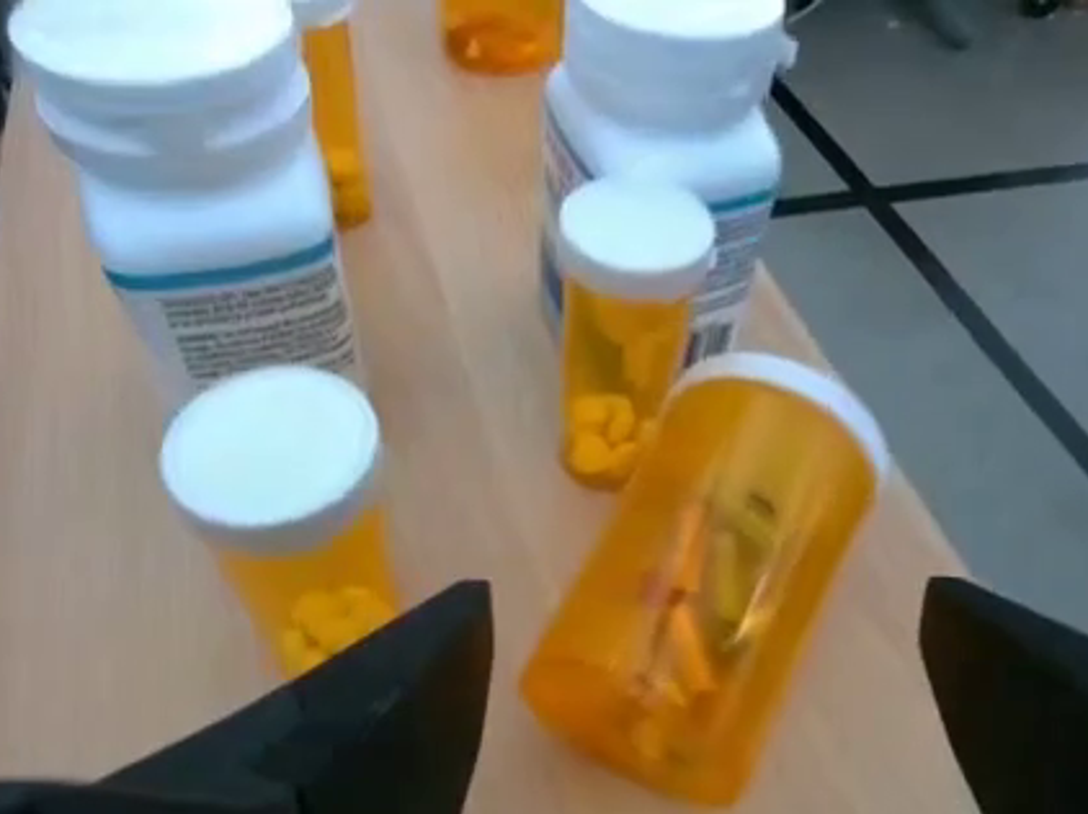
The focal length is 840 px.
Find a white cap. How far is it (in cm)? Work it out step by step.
Location: (269, 459)
Opposite edges: (161, 461), (377, 461)
Span in pixels = 377 - 161 = 216 px
Actual span ~ 2.6 cm
Depth = focal length * actual span / span in pixels = 840 * 2.6 / 216 = 10.1 cm
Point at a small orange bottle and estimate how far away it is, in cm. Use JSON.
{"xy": [658, 671], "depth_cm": 12.0}
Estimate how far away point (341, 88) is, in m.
0.200
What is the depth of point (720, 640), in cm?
12.3
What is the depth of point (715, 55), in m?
0.143
